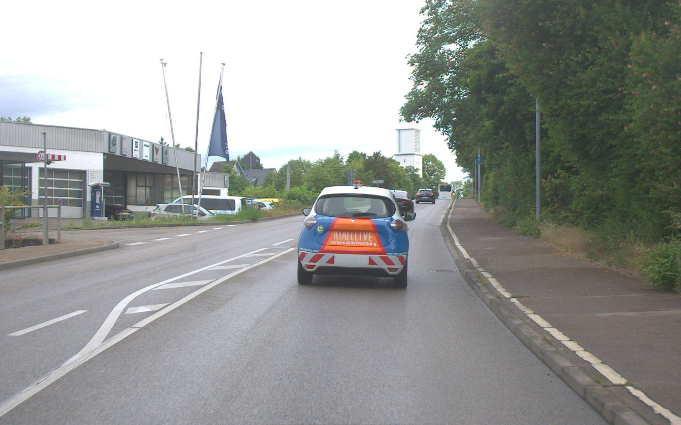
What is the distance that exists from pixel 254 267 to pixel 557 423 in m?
14.4

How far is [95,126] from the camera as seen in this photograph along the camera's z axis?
2962 inches

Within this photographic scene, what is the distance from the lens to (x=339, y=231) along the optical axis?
17.8m

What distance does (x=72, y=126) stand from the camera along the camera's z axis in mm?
73917

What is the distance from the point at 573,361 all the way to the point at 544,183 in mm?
27735

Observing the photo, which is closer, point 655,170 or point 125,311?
point 125,311

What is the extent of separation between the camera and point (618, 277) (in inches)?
739

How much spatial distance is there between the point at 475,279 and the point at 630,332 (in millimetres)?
8588

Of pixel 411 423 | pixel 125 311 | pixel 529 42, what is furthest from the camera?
pixel 529 42

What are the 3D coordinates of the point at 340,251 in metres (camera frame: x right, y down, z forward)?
(0.04, 0.63, 17.71)

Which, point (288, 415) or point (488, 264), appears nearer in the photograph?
point (288, 415)

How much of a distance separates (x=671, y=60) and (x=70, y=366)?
11327 millimetres

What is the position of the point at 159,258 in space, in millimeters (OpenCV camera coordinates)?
(-3539, 994, 24069)

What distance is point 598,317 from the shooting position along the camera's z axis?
1356 cm

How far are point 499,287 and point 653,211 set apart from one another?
4.05 m

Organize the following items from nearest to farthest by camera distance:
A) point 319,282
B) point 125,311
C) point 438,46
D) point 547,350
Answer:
1. point 547,350
2. point 125,311
3. point 319,282
4. point 438,46

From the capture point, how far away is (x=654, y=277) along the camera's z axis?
1804 centimetres

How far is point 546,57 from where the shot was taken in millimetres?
22242

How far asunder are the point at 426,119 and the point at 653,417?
43.3m

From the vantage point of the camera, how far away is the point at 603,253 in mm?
23076

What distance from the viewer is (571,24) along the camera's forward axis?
2165cm

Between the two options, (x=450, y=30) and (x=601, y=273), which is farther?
(x=450, y=30)

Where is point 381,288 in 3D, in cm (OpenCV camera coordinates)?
(65, 119, 1818)
